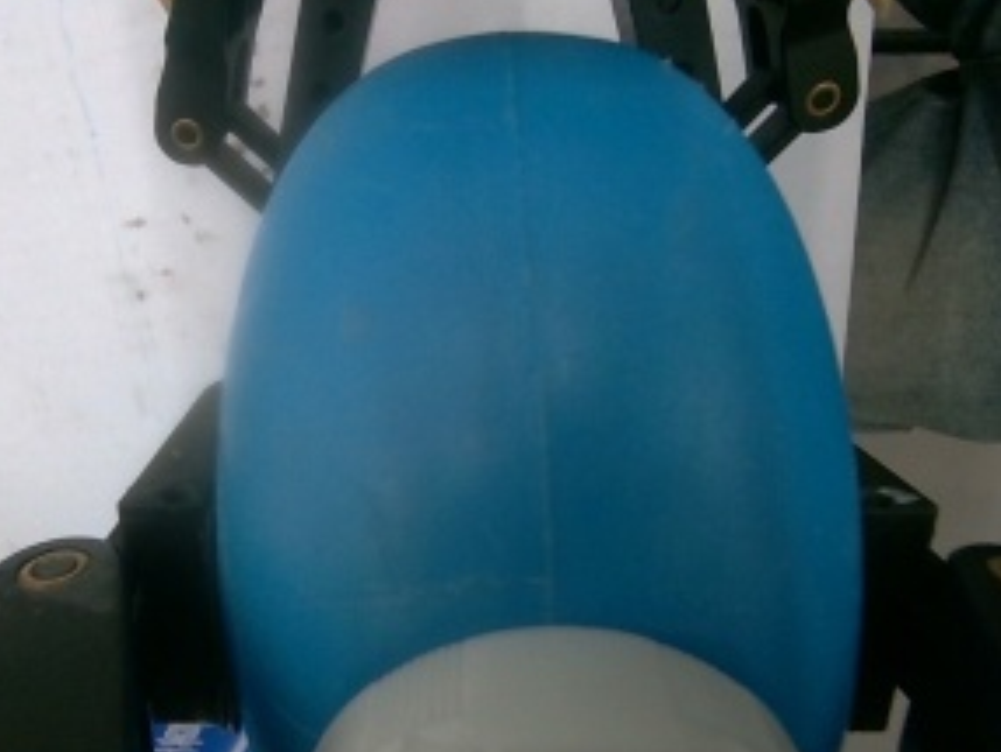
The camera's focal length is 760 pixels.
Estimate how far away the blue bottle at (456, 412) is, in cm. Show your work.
Actual span ~ 6.0 cm
Edge pixels: (222, 412), (845, 412)
Span in pixels = 845 - 222 = 623 px
Distance from the camera = focal length * actual span / span in pixels = 760 * 6.0 / 623 = 7.3 cm
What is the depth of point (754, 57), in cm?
11.8
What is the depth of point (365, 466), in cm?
6.8
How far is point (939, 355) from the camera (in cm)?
39.8
